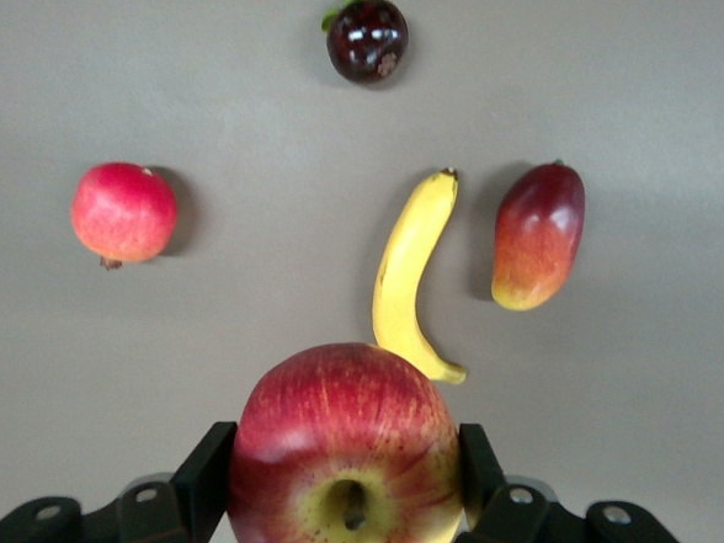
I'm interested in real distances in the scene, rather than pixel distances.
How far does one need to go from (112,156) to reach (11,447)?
322 mm

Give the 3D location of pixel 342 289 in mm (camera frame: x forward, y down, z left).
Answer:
(436, 17, 17)

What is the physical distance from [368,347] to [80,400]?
0.44m

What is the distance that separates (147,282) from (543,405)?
1.284 feet

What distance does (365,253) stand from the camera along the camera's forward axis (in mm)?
427

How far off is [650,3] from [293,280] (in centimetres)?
36.9

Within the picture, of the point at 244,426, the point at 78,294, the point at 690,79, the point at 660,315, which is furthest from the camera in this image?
the point at 78,294

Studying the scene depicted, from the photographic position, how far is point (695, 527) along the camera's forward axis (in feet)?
1.55

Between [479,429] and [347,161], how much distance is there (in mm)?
303

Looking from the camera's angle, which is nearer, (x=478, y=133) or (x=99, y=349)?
(x=478, y=133)

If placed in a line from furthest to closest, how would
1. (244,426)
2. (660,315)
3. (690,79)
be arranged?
(660,315)
(690,79)
(244,426)

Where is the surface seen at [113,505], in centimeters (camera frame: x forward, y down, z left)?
(11.4, 5.6, 5.9)

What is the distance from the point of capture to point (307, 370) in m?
0.14

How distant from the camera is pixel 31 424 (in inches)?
19.17

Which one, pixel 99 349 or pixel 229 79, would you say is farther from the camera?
pixel 99 349

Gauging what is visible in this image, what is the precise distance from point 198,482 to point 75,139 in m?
0.40

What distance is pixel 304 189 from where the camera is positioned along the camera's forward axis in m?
0.42

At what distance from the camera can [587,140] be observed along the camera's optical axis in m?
0.39

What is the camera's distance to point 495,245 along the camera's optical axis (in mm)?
391

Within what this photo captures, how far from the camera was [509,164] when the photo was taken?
1.317ft

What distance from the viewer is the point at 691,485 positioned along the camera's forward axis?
46.1cm

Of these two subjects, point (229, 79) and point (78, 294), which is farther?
point (78, 294)

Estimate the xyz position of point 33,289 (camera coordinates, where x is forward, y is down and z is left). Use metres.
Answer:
(0.453, 0.017, 0.307)
